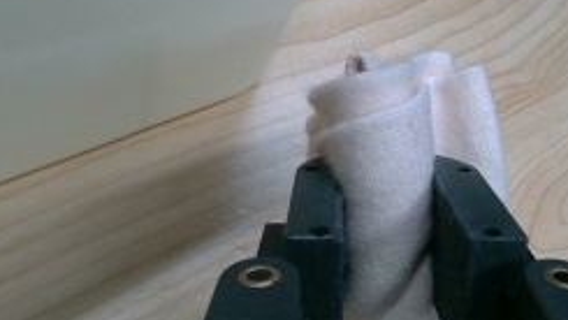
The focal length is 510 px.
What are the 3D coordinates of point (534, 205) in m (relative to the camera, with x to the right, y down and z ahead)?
(0.098, 0.018, 0.188)

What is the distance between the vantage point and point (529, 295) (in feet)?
0.208

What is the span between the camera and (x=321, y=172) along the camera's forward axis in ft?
0.312

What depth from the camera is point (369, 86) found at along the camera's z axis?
0.290ft

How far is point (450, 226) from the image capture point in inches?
3.16

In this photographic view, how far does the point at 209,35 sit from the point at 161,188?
4.8cm

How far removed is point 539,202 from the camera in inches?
7.43

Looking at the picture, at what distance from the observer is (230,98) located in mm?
174

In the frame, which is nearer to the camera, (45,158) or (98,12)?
(98,12)

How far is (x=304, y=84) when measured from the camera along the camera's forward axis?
18.6 cm

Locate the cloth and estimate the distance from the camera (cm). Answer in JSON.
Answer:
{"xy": [411, 156], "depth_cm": 8.9}

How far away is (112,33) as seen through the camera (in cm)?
10.7

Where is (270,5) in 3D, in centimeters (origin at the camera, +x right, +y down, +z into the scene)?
(-0.3, -4.0, 13.4)

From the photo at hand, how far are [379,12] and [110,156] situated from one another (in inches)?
5.10

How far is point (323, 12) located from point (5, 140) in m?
0.131

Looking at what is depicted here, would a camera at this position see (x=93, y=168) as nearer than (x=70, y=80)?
No

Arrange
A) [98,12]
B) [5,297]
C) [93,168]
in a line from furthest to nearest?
[93,168] > [5,297] > [98,12]

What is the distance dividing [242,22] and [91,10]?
0.044 metres
